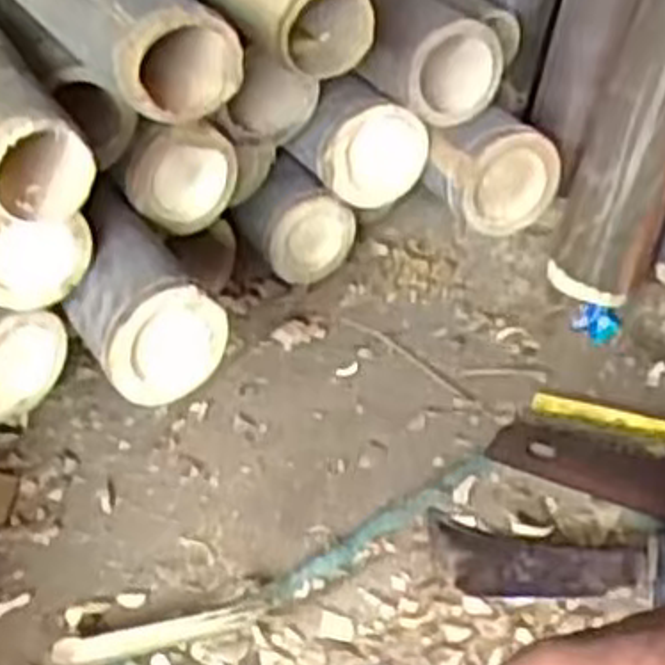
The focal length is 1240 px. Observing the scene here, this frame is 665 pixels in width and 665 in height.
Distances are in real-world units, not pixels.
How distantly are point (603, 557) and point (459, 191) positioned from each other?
264 mm

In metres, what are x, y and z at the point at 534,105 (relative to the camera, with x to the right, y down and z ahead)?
(0.146, -0.164, 0.907)

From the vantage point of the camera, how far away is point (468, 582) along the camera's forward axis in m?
0.694

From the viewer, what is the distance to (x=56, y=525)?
75.4cm

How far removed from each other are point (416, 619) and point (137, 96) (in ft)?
1.037

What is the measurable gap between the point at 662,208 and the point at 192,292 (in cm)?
34.9

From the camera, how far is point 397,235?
38.00 inches

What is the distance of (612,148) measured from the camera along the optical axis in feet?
2.720

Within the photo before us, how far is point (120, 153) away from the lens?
75.9 cm

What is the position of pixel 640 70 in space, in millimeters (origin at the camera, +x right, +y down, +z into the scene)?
(198, -168, 808)

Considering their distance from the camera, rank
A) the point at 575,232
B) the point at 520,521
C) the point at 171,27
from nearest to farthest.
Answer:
the point at 171,27 < the point at 520,521 < the point at 575,232

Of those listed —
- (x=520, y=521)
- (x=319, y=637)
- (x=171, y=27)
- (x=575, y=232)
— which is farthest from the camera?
(x=575, y=232)

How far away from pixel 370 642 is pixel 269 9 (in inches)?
13.82

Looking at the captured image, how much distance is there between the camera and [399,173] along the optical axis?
81.8 centimetres

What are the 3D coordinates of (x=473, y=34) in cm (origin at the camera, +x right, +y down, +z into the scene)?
(9.0, -19.0, 79.5)

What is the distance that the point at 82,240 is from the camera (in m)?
0.694

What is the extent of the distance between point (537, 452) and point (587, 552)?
90mm

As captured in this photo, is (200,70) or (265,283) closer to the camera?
(200,70)

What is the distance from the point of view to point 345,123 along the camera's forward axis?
802 mm

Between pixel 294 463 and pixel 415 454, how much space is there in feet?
0.251

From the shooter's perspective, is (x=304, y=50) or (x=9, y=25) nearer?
(x=304, y=50)

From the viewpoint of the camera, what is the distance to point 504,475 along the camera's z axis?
0.757m

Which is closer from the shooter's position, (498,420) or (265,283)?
(498,420)
